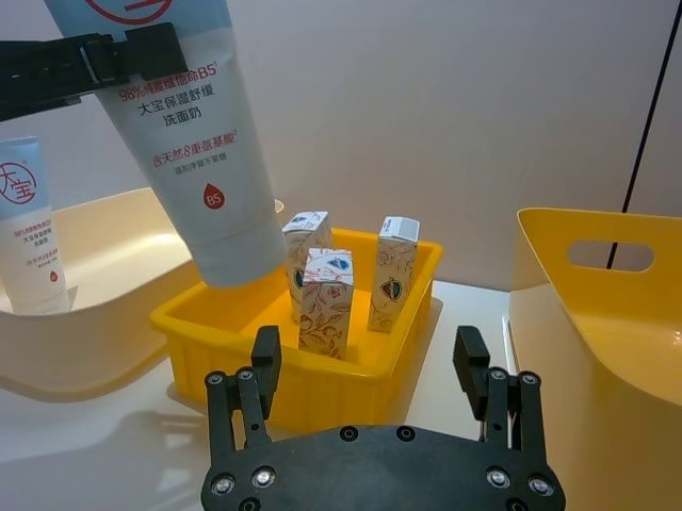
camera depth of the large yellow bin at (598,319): 43.4 cm
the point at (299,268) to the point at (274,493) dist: 29.2 cm
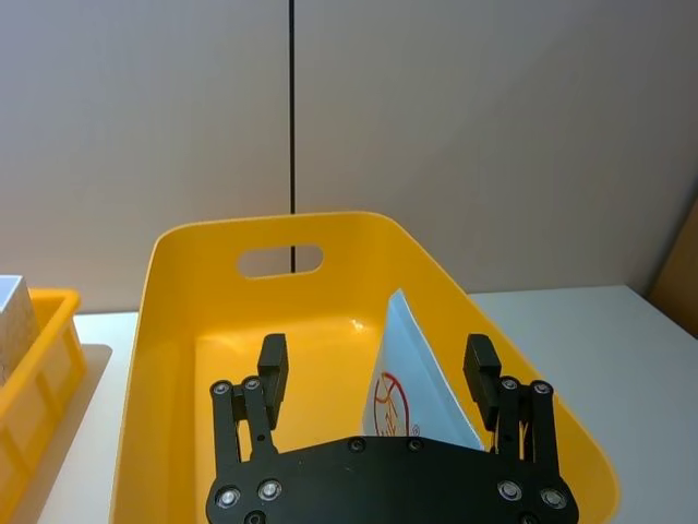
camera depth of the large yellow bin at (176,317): 34.2 cm
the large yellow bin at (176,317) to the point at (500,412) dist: 27.7 cm
